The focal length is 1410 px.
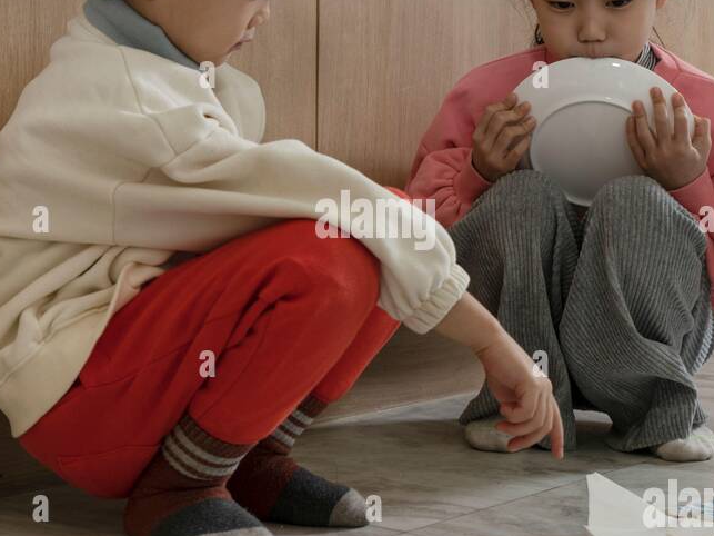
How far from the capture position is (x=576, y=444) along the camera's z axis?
1.57 metres

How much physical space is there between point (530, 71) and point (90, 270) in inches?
28.3

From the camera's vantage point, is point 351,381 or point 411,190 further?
point 411,190

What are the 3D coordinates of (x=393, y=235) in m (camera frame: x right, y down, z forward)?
(0.03, -0.02, 1.07)

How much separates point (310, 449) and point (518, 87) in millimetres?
463

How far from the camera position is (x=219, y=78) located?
4.10 feet

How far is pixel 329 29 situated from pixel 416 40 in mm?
165

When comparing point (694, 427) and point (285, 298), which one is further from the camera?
point (694, 427)

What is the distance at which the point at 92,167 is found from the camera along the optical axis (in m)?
1.10

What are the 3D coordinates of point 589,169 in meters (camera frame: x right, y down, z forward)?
(0.26, -0.11, 1.58)

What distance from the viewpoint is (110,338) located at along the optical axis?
3.63 feet

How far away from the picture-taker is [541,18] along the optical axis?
1.63 metres

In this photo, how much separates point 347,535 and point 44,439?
0.85 ft

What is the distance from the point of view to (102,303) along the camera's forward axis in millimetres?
1117

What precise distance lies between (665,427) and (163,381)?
2.02 ft

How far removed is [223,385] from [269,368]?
43 millimetres

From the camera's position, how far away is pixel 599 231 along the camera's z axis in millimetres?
1523

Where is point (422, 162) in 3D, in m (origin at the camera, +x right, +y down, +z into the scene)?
(0.08, -0.12, 1.65)

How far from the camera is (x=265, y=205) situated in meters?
1.08

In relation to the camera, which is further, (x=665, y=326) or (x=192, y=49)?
(x=665, y=326)

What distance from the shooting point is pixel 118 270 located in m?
1.12
